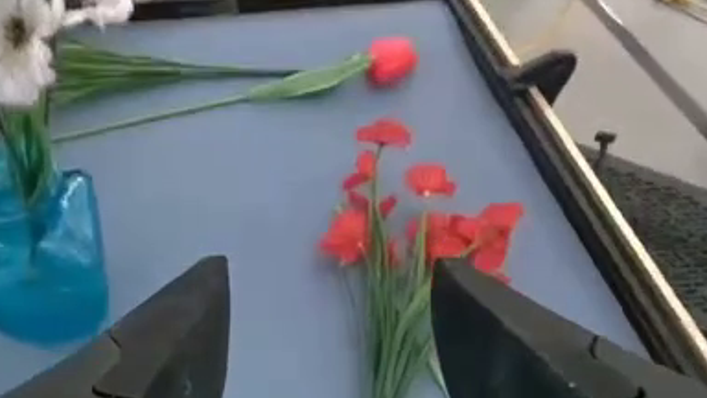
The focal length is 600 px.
### For my lab report, what is the width of the red tulip?
That'd be about 4.2 cm.

### what depth is the red tulip at
It's roughly 50.0 cm from the lens.

### Tell me the distance from the camera to the red spray.
The camera is 40.7 cm from the red spray.

